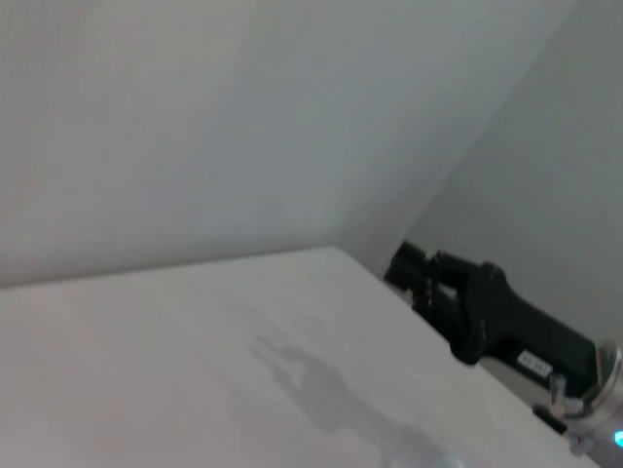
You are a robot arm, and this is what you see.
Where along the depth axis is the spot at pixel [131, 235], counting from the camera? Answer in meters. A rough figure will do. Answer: It's about 0.45 meters away.
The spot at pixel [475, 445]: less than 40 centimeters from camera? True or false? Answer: False.
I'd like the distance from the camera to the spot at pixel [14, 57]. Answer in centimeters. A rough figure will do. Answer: 29 centimeters.
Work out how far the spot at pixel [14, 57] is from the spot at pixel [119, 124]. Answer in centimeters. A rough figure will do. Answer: Approximately 8 centimeters.
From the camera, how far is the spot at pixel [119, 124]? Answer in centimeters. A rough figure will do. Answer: Roughly 37 centimeters from the viewpoint.
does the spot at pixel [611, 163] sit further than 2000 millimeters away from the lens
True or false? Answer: False.
